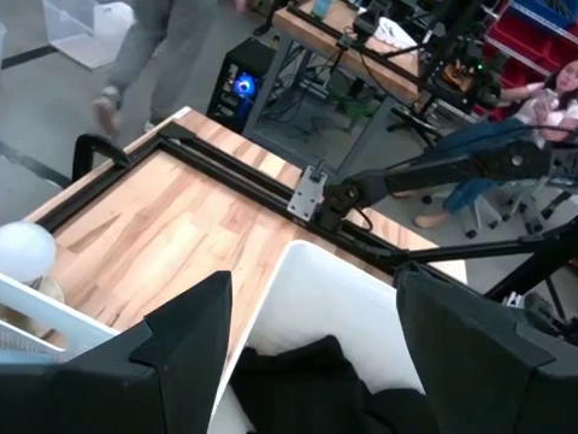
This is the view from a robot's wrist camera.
The z-distance from the camera to the surface at (x=332, y=106) is 3.0 m.
Looking at the surface at (x=317, y=48) and the surface at (x=412, y=410), what sits nearer the lens is the surface at (x=412, y=410).
The surface at (x=111, y=54) sits 2.3 m from the camera.
Of the two, the surface at (x=501, y=364) and the surface at (x=42, y=51), the one nearest the camera is the surface at (x=501, y=364).
Taking depth into account, the surface at (x=111, y=54) and the surface at (x=479, y=344) are 2.7 m apart.
Going straight from the surface at (x=501, y=364) to the surface at (x=42, y=51) covers 2.7 m.
